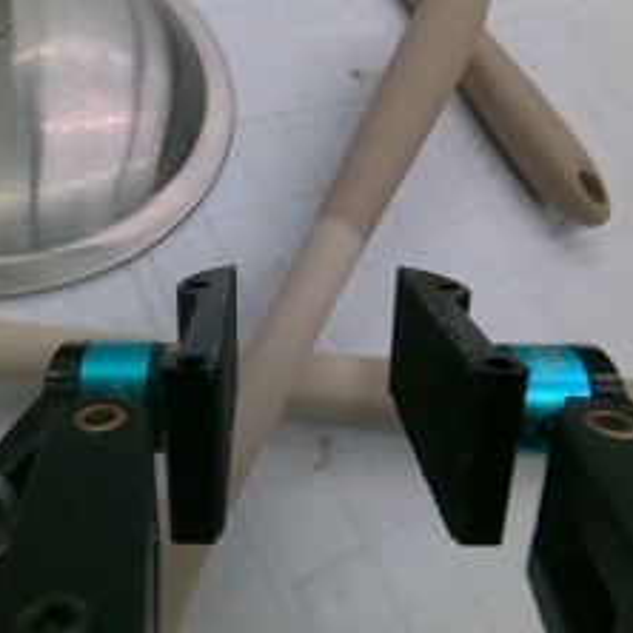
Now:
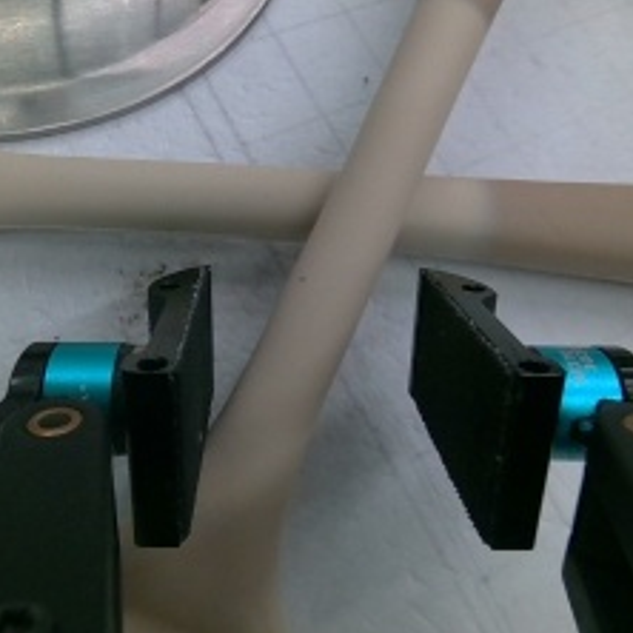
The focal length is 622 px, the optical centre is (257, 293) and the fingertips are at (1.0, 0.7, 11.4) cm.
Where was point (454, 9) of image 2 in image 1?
[339, 233]
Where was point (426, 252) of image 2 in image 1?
[312, 412]
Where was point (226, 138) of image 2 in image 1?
[161, 306]
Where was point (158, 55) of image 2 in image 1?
[113, 235]
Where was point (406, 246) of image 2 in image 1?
[295, 407]
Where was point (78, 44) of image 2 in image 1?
[48, 222]
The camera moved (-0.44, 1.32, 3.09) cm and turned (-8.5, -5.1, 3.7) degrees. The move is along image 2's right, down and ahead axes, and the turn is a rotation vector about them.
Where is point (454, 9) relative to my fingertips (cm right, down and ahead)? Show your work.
Same point in image 1: (339, 233)
Lens distortion: small
Without the rotation = (339, 233) rotated by (8.5, 5.1, -3.7) degrees = (392, 129)
Parallax in y = 129 − 9 = 120 px
Pixels from centre = 129 − 293 = -164 px
Depth = (focal length × move down − pixels from centre × move ahead) / parallax = (622 × 1.32 − (-164) × 3.09) / 120 = (821.04 − (-506.76)) / 120 = 1327.8 / 120 = 11.1 cm
Right of the camera = (x − centre x) × depth / focal length = (454 − 257) × 11.1 / 622 = 3.5 cm
Down from the camera = (y − centre y) × depth / focal length = (9 − 293) × 11.1 / 622 = -5.1 cm
From the fingertips = (right, down, depth) − fingertips = (3.5, -5.1, 11.1) − (1.0, 0.7, 11.4) = (2.5, -5.8, -0.3) cm
If I closed now, would that point be between the fingertips? no
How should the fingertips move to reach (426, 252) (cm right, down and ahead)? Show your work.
Same point in image 1: (312, 412)
Lens distortion: small
Without the rotation = (312, 412) rotated by (8.5, 5.1, -3.7) degrees = (372, 314)
Parallax in y = 314 − 252 = 62 px
Pixels from centre = 314 − 293 = 21 px
Depth = (focal length × move down − pixels from centre × move ahead) / parallax = (622 × 1.32 − 21 × 3.09) / 62 = (821.04 − 64.89) / 62 = 756.15 / 62 = 12.2 cm
Right of the camera = (x − centre x) × depth / focal length = (426 − 257) × 12.2 / 622 = 3.3 cm
Down from the camera = (y − centre y) × depth / focal length = (252 − 293) × 12.2 / 622 = -0.8 cm
From the fingertips = (right, down, depth) − fingertips = (3.3, -0.8, 12.2) − (1.0, 0.7, 11.4) = (2.3, -1.5, 0.8) cm
If I closed now, would that point be between the fingertips? maybe
